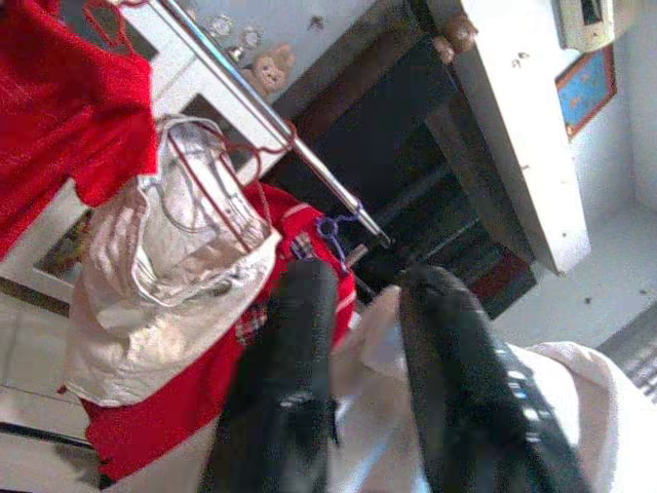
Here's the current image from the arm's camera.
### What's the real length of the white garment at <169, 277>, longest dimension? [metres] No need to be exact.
0.48

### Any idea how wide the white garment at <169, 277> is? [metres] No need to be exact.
0.29

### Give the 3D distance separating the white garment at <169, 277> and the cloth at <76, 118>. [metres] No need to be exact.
0.31

